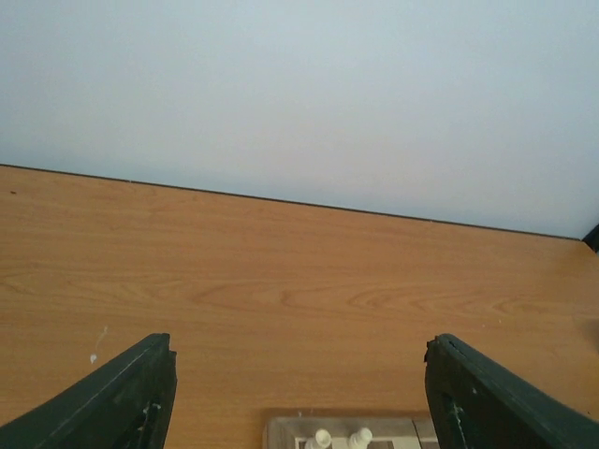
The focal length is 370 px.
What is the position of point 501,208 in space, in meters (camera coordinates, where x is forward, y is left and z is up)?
(0.721, -0.406, 0.035)

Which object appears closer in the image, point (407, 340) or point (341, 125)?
point (407, 340)

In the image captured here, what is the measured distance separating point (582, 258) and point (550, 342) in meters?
0.31

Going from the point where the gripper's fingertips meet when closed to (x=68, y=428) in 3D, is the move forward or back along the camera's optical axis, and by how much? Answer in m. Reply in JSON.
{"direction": "back", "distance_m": 0.041}

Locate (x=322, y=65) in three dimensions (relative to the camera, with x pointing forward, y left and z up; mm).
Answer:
(501, -36, 219)

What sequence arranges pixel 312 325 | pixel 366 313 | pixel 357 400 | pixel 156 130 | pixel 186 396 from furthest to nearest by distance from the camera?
1. pixel 156 130
2. pixel 366 313
3. pixel 312 325
4. pixel 357 400
5. pixel 186 396

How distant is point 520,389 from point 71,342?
39.7 cm

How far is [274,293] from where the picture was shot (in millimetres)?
463

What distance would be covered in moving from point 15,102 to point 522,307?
78.8cm

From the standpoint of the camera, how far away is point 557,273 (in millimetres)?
658

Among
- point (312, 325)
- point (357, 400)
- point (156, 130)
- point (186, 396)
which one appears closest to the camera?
point (186, 396)

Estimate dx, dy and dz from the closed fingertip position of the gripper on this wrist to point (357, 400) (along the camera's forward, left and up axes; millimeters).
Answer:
(288, -63, -149)

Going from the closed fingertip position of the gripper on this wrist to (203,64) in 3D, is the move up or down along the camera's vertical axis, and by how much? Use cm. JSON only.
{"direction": "up", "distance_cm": 24.9}

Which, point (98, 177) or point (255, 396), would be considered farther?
point (98, 177)

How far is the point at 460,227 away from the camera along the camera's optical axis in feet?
2.27

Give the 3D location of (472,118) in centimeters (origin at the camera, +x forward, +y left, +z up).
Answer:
(58.2, -28.1, 17.2)

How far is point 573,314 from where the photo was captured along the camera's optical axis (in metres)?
0.58

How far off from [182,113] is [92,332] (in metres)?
0.31

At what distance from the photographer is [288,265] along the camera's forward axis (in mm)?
504

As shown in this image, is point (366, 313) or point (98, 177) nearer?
point (366, 313)

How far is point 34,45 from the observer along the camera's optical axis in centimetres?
44.3

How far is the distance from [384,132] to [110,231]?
42.4cm

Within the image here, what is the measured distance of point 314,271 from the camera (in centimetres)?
50.7

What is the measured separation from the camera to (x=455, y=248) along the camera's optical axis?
2.091 ft

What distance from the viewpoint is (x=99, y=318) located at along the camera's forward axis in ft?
1.24

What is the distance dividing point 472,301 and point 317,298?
9.65 inches

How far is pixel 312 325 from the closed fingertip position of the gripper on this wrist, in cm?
35.5
